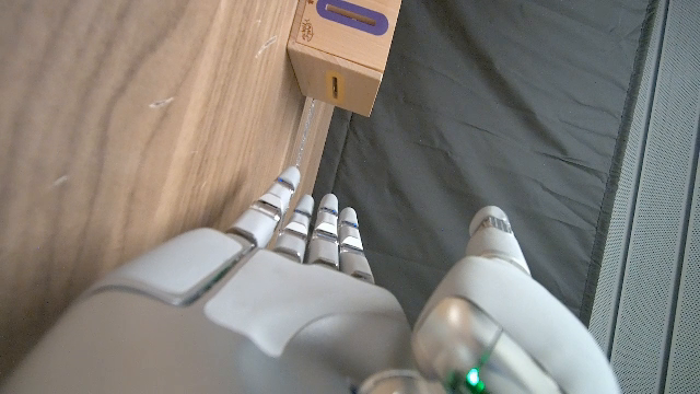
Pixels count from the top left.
Find the distance between the surface at x=133, y=33 and the camera.

Approx. 8.2 cm

Tell which is farther away: the surface at x=264, y=127 or the surface at x=606, y=93.

The surface at x=606, y=93

Distance of the surface at x=389, y=241 from the lens?

Approx. 64.5 cm

